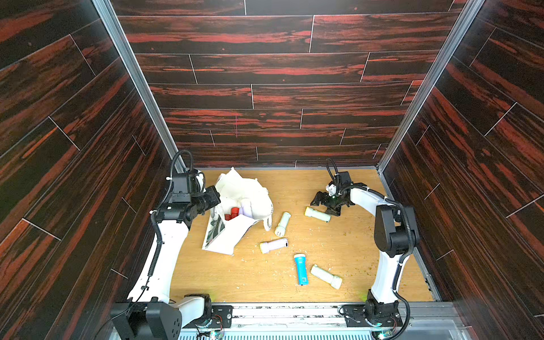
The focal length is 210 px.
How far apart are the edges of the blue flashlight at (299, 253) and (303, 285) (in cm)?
11.7
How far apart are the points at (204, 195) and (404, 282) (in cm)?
83.9
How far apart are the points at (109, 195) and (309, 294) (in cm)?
80.6
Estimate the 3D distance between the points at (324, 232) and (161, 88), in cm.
96.0
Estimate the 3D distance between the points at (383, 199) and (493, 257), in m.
0.383
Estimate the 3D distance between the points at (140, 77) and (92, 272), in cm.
73.4
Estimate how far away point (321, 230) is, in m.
0.974
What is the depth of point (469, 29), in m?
0.707
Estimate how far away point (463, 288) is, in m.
0.733
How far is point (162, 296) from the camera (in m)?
0.402
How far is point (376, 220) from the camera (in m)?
0.579
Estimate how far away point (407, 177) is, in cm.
101.0
